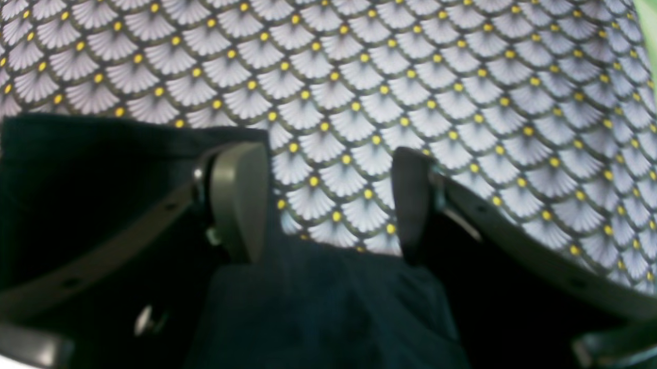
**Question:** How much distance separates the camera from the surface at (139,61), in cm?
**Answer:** 18.7

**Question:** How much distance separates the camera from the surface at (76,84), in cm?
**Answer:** 17.9

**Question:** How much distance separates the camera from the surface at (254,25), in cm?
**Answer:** 20.2

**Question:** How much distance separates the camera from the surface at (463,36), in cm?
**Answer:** 22.2

